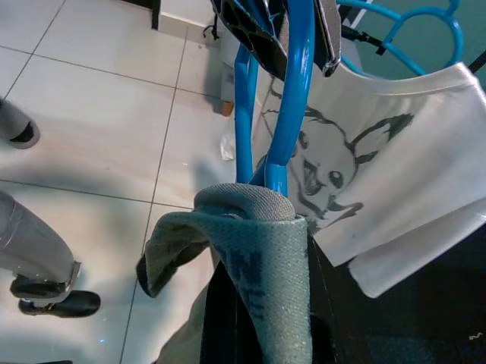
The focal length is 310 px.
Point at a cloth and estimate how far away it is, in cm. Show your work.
Position in the image: (387, 170)
Endpoints: (385, 80), (389, 287)
Size in the image = √((389 - 385)² + (287 - 80)²) = 207 px
Actual size ≈ 27.8 cm
Distance from the camera = focal length · actual size / size in the image = 310 · 27.8 / 207 = 41.6 cm
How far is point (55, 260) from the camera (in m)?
0.508
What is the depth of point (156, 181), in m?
1.093
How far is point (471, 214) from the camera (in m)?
0.322
